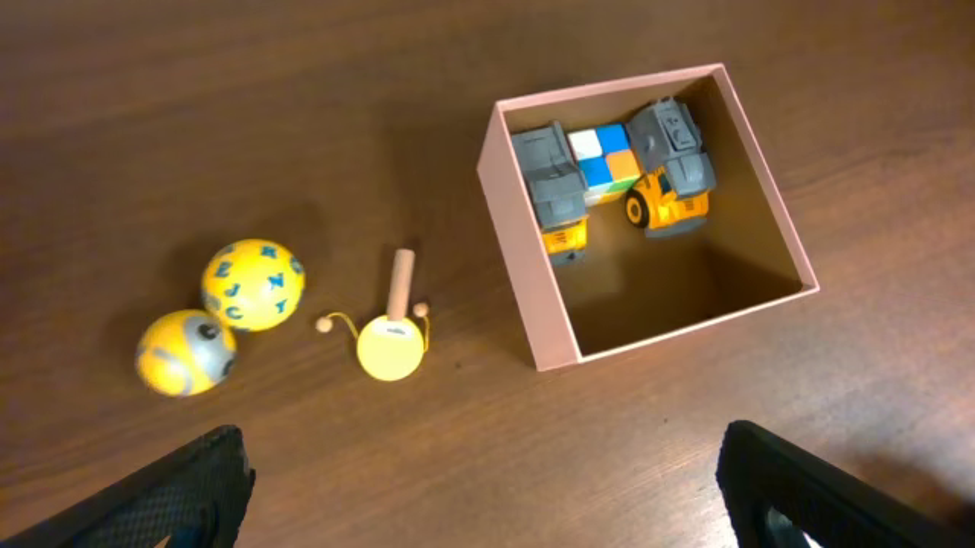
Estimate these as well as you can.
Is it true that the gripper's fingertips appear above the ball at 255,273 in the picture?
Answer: No.
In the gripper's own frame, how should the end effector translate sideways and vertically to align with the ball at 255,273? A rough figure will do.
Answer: 16 cm to the left; 7 cm down.
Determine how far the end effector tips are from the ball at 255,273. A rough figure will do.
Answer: 28 cm.
